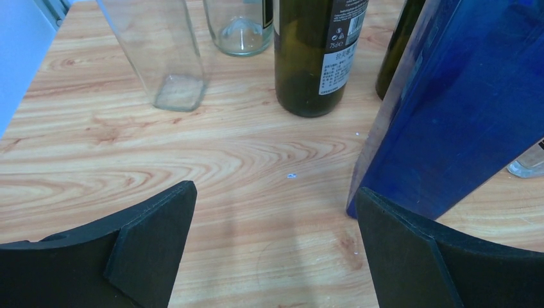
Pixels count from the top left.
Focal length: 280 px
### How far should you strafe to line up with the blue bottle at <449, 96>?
right: 2.8 inches

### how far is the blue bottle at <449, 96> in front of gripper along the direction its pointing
0.5 inches

